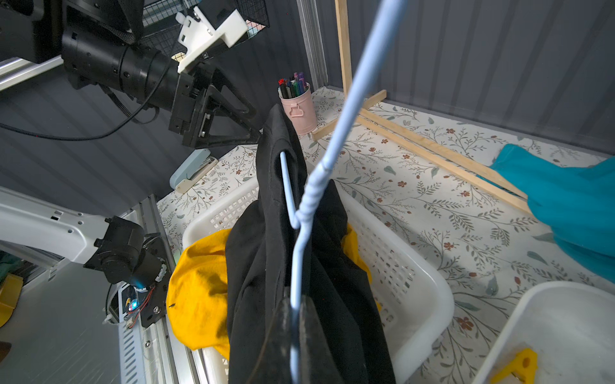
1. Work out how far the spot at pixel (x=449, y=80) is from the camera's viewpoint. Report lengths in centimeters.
about 52.7 centimeters
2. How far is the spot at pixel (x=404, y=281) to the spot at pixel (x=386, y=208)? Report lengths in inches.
about 6.8 inches
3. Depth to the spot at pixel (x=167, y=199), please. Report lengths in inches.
about 25.5 inches
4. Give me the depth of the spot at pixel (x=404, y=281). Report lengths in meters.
about 0.276 meters
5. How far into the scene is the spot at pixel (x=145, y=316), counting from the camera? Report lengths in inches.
about 16.1 inches
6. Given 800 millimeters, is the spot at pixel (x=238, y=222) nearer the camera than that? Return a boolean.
true
